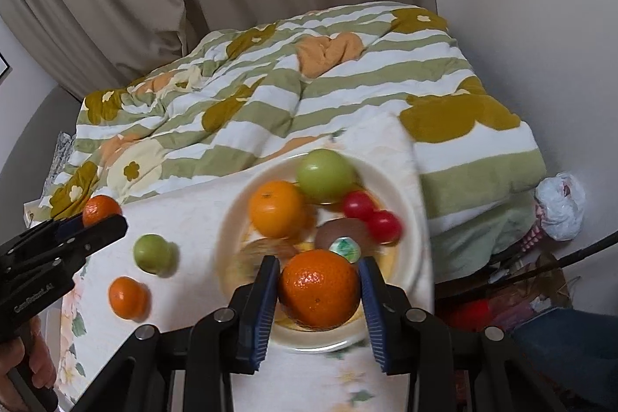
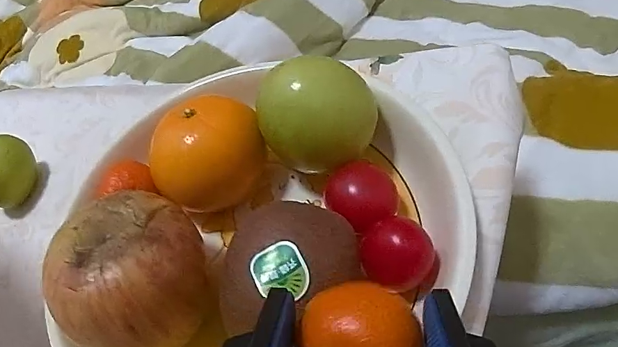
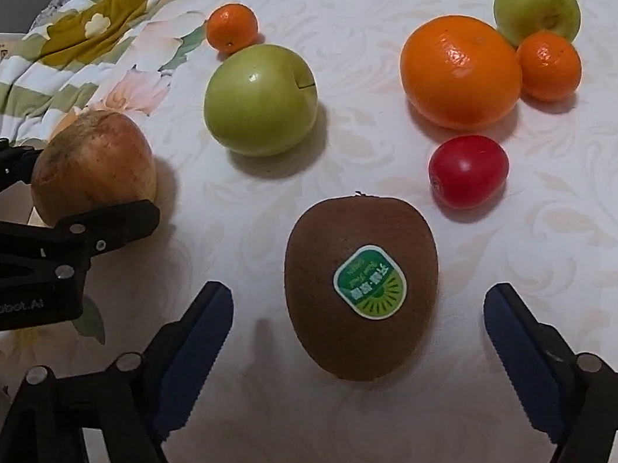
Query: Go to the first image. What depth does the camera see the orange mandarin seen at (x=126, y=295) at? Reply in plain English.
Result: 10.0 inches, roughly.
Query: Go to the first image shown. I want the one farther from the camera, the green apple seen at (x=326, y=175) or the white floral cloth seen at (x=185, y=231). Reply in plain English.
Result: It would be the white floral cloth.
